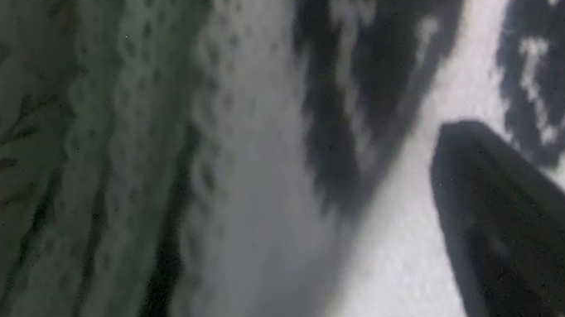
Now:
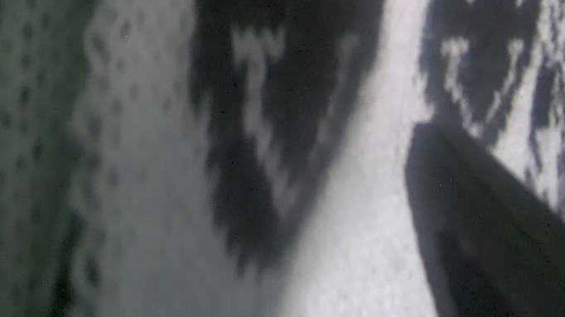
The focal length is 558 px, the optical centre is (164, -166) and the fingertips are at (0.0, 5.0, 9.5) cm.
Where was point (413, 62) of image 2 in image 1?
[490, 55]
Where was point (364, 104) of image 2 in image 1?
[439, 87]
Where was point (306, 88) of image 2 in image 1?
[389, 60]
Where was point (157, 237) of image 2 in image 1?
[260, 162]
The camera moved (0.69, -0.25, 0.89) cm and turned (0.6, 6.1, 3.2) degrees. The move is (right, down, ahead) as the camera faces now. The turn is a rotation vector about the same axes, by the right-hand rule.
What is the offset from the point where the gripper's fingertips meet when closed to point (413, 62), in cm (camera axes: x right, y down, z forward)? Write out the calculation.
Same point in image 1: (490, 55)
Lens distortion: small
With the camera's turn undone = (490, 55) rotated by (-0.6, -6.1, -3.2) degrees = (427, 33)
Shift in y = 33 - 62 = -29 px
Pixels from centre = 33 - (-166) = 199 px
Depth = (focal length * move down - pixels from centre * move ahead) / shift = (558 * (-0.25) - 199 * 0.89) / (-29) = (-139.5 - 177.11) / (-29) = -316.61 / (-29) = 10.9 cm
Right of the camera: about 4.9 cm
Down from the camera: about 4.2 cm
From the fingertips = (right, down, depth) - fingertips = (4.9, 4.2, 10.9) - (0.0, 5.0, 9.5) = (4.9, -0.8, 1.4) cm
Would the fingertips close on that exact spot? no
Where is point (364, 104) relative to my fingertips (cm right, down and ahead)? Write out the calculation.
Same point in image 1: (439, 87)
Lens distortion: small
With the camera's turn undone = (439, 87) rotated by (-0.6, -6.1, -3.2) degrees = (383, 69)
Shift in y = 69 - 104 = -35 px
Pixels from centre = 69 - (-166) = 235 px
Depth = (focal length * move down - pixels from centre * move ahead) / shift = (558 * (-0.25) - 235 * 0.89) / (-35) = (-139.5 - 209.15) / (-35) = -348.65 / (-35) = 10.0 cm
Right of the camera: about 3.6 cm
Down from the camera: about 4.5 cm
From the fingertips = (right, down, depth) - fingertips = (3.6, 4.5, 10.0) - (0.0, 5.0, 9.5) = (3.6, -0.5, 0.5) cm
Would the fingertips close on that exact spot? maybe
